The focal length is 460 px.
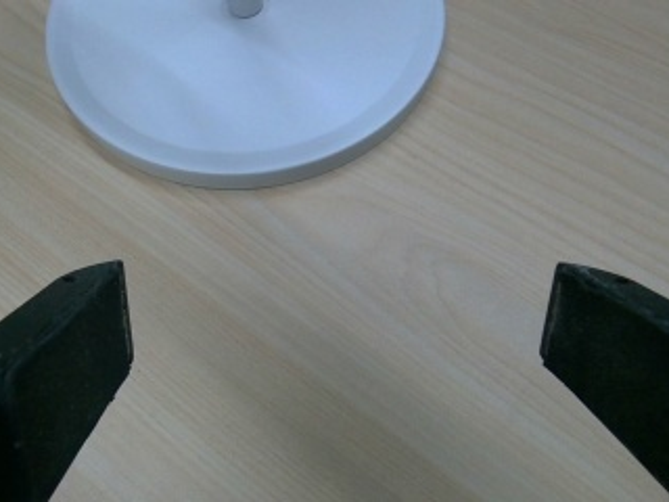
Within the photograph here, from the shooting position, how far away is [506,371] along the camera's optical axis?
7.27 inches

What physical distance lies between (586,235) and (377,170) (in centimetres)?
9.6

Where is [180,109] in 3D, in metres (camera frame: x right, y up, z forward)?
(-0.073, 0.067, 0.210)

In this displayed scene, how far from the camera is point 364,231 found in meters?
0.20

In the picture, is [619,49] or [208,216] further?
[619,49]

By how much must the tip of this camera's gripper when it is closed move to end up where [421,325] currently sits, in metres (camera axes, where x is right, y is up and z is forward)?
(0.036, -0.024, 0.076)

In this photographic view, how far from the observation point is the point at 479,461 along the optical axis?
0.17 meters

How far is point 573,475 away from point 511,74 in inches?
7.30

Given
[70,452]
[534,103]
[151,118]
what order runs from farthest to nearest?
1. [534,103]
2. [151,118]
3. [70,452]

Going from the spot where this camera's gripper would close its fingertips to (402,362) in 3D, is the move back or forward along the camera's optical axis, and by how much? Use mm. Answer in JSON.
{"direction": "forward", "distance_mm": 71}

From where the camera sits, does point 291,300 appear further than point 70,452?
Yes

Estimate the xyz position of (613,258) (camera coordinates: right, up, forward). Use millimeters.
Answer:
(119, -3, 205)

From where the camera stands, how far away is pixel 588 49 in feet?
0.82

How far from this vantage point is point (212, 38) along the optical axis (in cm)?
22.7

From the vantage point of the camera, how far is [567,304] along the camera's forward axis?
0.09 meters

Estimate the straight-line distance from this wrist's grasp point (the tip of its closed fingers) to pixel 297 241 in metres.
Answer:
0.09

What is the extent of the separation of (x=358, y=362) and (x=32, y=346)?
137 mm

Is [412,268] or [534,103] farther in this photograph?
[534,103]

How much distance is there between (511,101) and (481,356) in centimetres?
12.9

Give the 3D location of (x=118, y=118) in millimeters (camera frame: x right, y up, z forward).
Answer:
(-102, 63, 206)

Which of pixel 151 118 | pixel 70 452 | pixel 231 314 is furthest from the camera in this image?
pixel 151 118

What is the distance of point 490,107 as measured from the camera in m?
0.23

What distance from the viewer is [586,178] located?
219mm

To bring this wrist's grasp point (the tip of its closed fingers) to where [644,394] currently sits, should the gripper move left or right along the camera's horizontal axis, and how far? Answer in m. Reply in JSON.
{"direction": "right", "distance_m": 0.050}

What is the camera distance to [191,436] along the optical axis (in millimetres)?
168

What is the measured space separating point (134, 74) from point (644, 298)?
0.23 meters

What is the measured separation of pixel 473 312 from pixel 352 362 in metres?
0.06
